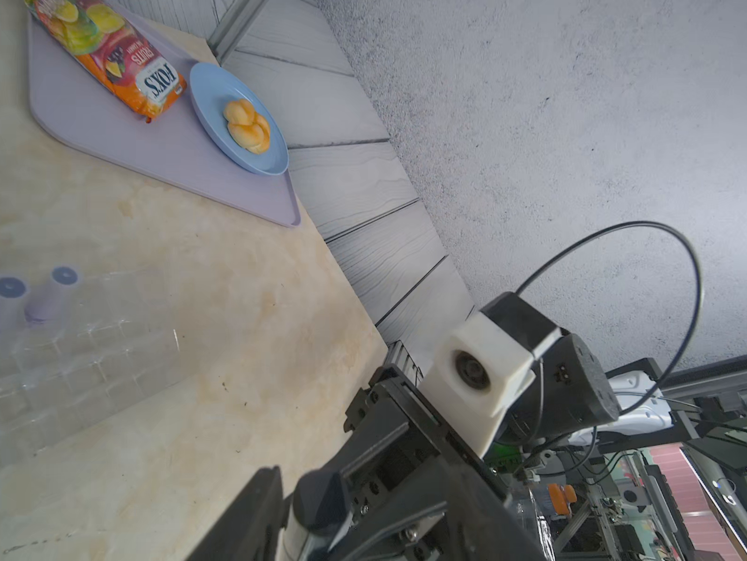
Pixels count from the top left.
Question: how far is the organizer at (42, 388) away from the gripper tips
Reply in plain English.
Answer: From the end effector fingertips to the organizer at (42, 388) it is 0.290 meters.

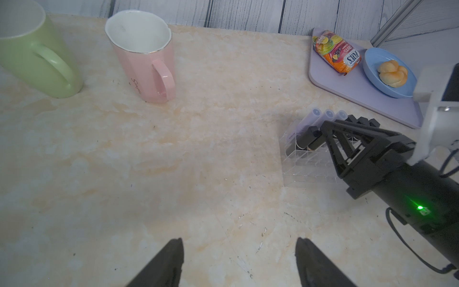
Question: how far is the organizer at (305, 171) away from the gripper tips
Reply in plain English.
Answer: From the end effector fingertips to the organizer at (305, 171) it is 0.267 meters.

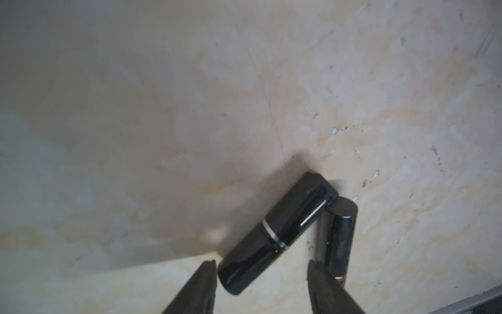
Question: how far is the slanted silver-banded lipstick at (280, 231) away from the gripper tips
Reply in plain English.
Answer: From the end effector fingertips to the slanted silver-banded lipstick at (280, 231) it is 0.022 meters.

